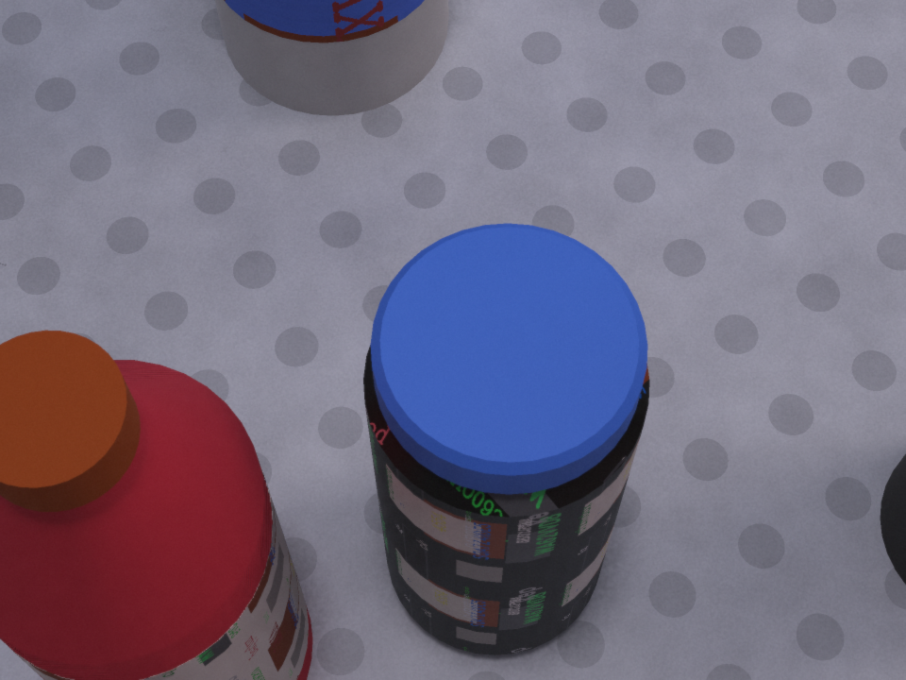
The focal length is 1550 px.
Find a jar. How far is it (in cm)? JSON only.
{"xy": [503, 431], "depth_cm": 30.2}
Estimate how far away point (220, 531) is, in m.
0.308
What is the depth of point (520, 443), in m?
0.301
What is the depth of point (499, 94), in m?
0.508
